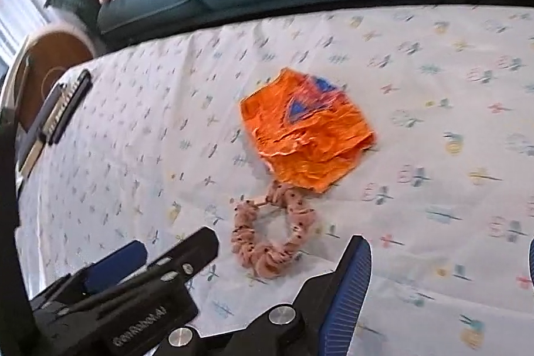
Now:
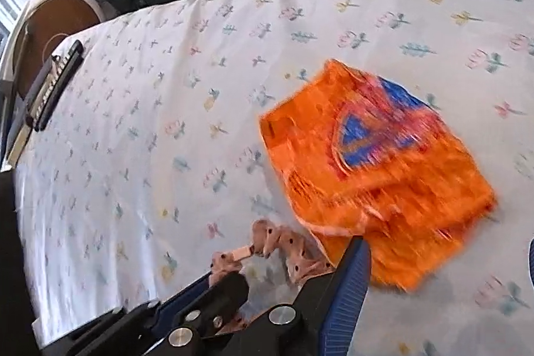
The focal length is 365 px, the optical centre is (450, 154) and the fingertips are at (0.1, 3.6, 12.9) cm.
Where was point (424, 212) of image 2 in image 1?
[332, 146]
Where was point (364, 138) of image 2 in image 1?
[302, 111]
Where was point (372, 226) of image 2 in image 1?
[300, 151]
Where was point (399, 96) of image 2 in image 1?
[323, 85]
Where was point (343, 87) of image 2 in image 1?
[291, 84]
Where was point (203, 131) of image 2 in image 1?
[202, 122]
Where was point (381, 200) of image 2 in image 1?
[305, 135]
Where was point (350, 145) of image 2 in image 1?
[293, 116]
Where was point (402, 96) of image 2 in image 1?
[325, 85]
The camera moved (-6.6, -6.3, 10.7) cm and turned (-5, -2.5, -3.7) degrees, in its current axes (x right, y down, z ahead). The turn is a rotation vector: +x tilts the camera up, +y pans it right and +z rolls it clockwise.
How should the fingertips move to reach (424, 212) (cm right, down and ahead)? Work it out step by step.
Same point in image 1: (332, 146)
Lens distortion: small
Corrected for the turn = (332, 146) rotated by (5, 2.5, 3.7) degrees = (350, 107)
Disparity in y = 107 - 212 = -105 px
Pixels from centre = 107 - 154 = -47 px
Depth = (focal length * move down - pixels from centre * move ahead) / disparity = (365 * (-6.3) - (-47) * 10.7) / (-105) = (-2299.5 - (-502.9)) / (-105) = -1796.6 / (-105) = 17.1 cm
Right of the camera = (x - centre x) * depth / focal length = (424 - 450) * 17.1 / 365 = -1.2 cm
Down from the camera = (y - centre y) * depth / focal length = (212 - 154) * 17.1 / 365 = 2.7 cm
From the fingertips = (right, down, depth) - fingertips = (-1.2, 2.7, 17.1) - (0.1, 3.6, 12.9) = (-1.3, -0.9, 4.2) cm
Between the fingers? no
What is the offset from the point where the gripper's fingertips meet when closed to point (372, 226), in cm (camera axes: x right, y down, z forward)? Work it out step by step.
Same point in image 1: (300, 151)
Lens distortion: small
Corrected for the turn = (300, 151) rotated by (5, 2.5, 3.7) degrees = (319, 110)
Disparity in y = 110 - 226 = -116 px
Pixels from centre = 110 - 154 = -44 px
Depth = (focal length * move down - pixels from centre * move ahead) / disparity = (365 * (-6.3) - (-44) * 10.7) / (-116) = (-2299.5 - (-470.8)) / (-116) = -1828.7 / (-116) = 15.8 cm
Right of the camera = (x - centre x) * depth / focal length = (372 - 450) * 15.8 / 365 = -3.4 cm
Down from the camera = (y - centre y) * depth / focal length = (226 - 154) * 15.8 / 365 = 3.1 cm
From the fingertips = (right, down, depth) - fingertips = (-3.4, 3.1, 15.8) - (0.1, 3.6, 12.9) = (-3.5, -0.5, 2.9) cm
Between the fingers? no
